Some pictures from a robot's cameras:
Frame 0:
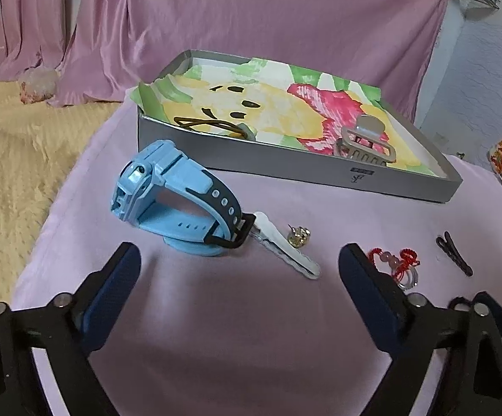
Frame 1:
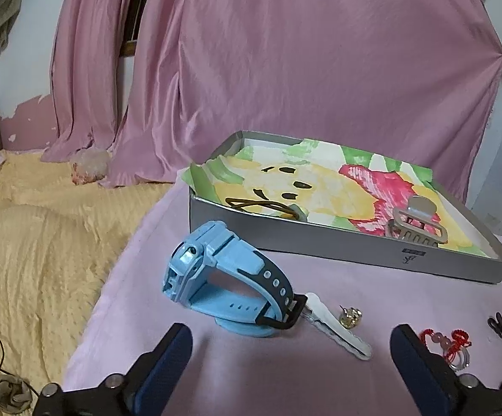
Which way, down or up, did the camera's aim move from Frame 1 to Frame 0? down
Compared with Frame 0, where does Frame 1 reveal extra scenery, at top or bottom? top
